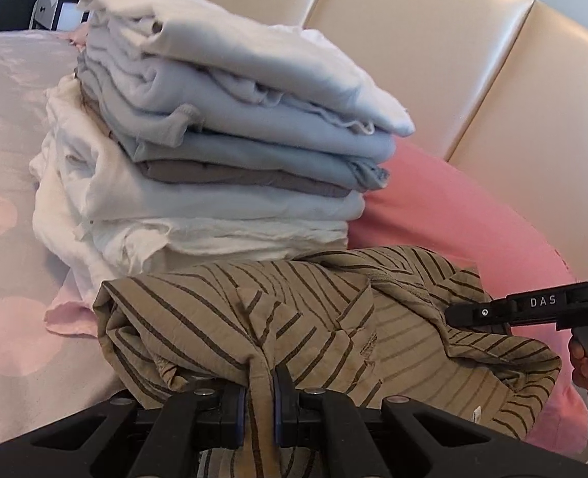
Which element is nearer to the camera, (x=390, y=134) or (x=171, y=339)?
(x=171, y=339)

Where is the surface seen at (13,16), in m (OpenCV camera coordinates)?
(-1.475, -1.301, 1.420)

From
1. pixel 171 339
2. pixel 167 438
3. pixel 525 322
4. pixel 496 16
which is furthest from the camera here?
pixel 496 16

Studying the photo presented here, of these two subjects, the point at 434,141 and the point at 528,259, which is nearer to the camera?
the point at 528,259

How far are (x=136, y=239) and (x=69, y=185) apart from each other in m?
0.076

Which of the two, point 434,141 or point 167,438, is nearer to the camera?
point 167,438

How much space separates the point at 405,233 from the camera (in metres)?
0.423

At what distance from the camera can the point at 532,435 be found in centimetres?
30.1

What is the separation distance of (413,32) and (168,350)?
79.4cm

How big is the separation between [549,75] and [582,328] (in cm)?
54.9

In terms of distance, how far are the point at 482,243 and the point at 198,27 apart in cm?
39.2

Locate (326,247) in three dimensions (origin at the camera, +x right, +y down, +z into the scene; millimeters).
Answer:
(29, 7, 341)

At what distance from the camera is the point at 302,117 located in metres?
0.251

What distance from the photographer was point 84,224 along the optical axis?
0.218m

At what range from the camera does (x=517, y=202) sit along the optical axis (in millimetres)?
629

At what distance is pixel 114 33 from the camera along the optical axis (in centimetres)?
19.2

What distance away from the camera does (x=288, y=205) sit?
299mm

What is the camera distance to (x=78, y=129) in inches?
8.19

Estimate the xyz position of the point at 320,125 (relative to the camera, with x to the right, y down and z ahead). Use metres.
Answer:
(0.019, -0.080, 0.264)

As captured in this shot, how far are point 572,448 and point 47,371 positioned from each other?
0.501 m

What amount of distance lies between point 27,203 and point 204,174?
21.1cm

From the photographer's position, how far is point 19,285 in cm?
23.1

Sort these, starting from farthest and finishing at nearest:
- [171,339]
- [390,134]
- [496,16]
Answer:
[496,16] → [390,134] → [171,339]
